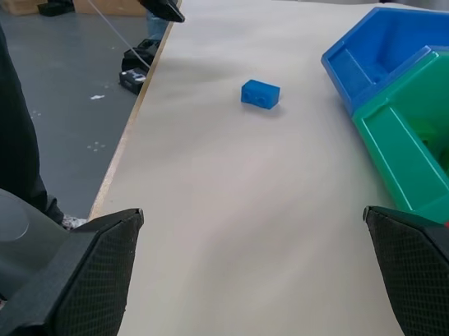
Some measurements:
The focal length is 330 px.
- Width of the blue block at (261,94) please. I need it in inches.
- 0.9in or so.
